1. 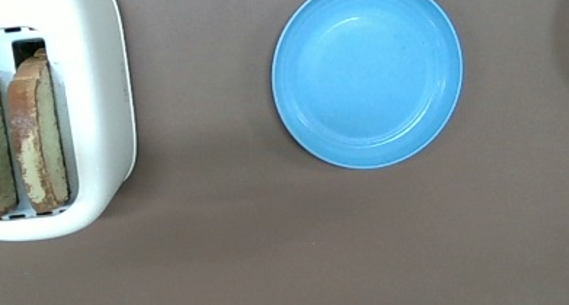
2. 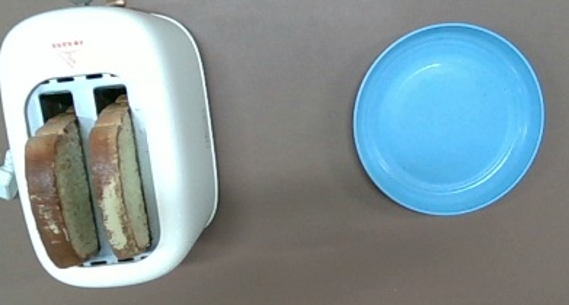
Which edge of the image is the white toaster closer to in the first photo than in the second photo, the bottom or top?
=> top
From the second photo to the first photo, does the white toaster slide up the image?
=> yes
